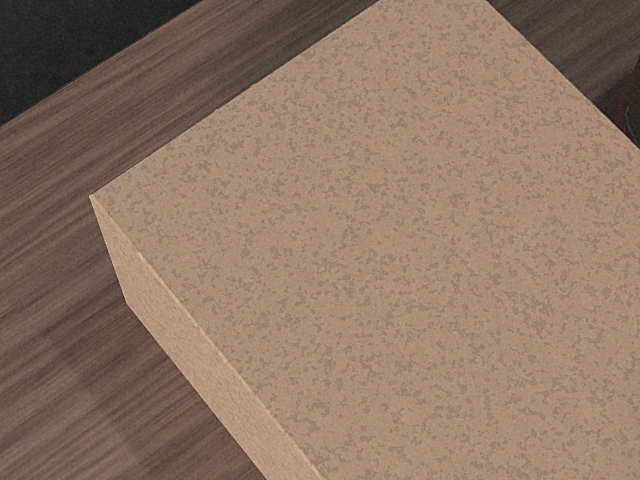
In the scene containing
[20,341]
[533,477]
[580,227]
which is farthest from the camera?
[20,341]

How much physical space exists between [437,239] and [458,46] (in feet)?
0.213

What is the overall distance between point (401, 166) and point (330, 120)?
0.083ft

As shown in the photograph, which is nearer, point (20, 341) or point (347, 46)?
point (347, 46)

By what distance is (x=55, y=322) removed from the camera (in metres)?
0.436

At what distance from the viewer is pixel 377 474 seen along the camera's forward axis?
0.329m

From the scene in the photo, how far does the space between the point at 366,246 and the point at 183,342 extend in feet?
0.220

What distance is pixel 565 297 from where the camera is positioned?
1.148ft

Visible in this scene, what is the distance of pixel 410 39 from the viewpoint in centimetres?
38.5

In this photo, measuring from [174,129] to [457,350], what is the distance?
170 mm

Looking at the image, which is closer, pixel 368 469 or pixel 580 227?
pixel 368 469

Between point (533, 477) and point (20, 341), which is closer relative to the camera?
point (533, 477)

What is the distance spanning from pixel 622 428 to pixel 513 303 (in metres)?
0.044

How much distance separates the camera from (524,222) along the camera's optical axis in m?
0.359

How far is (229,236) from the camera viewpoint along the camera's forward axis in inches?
14.05

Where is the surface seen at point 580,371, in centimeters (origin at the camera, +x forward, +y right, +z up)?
(34.1, 7.0, -3.5)

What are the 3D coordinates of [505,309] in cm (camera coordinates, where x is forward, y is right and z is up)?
(34.8, 5.1, -1.9)

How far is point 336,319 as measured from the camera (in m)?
0.347

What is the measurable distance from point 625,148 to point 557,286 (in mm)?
49

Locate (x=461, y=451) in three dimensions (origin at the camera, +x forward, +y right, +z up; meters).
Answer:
(0.332, 0.037, -0.055)

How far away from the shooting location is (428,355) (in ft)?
1.124

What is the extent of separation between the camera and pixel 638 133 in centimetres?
44.0

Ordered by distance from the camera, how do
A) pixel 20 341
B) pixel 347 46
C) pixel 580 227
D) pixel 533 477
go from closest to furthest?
pixel 533 477 → pixel 580 227 → pixel 347 46 → pixel 20 341
